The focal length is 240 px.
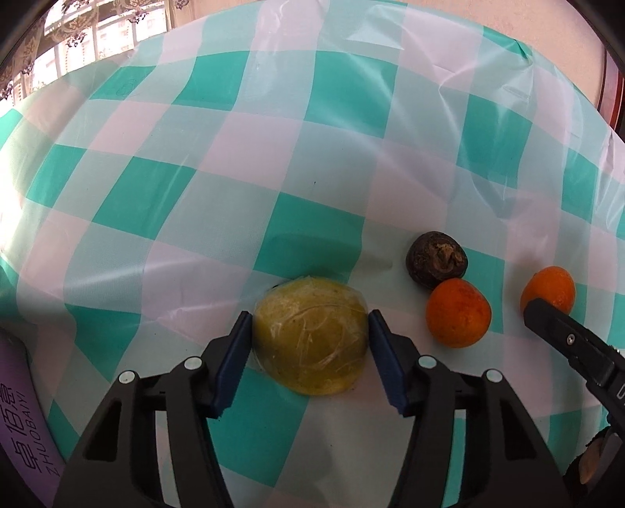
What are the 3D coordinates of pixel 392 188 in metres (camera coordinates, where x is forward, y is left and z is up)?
(0.150, -0.054, 0.046)

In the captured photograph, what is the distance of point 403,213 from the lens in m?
0.150

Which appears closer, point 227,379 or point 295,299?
point 227,379

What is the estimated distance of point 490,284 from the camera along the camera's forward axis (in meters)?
0.133

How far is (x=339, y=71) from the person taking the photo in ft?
0.412

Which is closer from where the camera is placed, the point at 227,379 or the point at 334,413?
the point at 227,379

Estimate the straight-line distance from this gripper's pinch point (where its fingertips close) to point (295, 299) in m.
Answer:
0.029

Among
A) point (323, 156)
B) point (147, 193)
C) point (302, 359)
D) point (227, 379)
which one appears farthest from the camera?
point (323, 156)

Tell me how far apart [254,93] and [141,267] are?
0.141m

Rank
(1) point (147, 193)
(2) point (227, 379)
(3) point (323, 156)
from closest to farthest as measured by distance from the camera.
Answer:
(2) point (227, 379) → (1) point (147, 193) → (3) point (323, 156)

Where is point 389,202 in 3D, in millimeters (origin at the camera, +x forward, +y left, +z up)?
(151, -51, 36)

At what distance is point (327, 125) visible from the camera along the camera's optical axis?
146mm

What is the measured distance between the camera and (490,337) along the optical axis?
11.4 centimetres

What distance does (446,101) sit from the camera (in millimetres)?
118

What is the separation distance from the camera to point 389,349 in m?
0.085

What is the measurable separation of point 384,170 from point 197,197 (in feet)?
0.392

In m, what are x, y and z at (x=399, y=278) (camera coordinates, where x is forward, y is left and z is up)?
(0.141, -0.053, -0.014)

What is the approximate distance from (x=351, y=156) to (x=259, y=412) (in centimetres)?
15.9

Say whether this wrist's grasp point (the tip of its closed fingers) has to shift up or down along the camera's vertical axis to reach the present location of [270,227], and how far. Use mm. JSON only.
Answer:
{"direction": "up", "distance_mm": 51}

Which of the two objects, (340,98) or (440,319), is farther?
(340,98)

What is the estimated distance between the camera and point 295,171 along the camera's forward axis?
0.149 metres

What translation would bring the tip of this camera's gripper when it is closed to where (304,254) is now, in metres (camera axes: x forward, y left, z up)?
(0.003, 0.004, 0.036)

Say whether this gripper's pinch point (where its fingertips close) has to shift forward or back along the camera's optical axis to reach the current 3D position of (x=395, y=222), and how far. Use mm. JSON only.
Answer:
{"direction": "forward", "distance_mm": 20}

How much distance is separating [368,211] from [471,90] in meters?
0.118

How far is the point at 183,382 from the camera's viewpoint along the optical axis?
0.062m

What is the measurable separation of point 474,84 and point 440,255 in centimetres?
12.2

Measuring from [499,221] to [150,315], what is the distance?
0.808ft
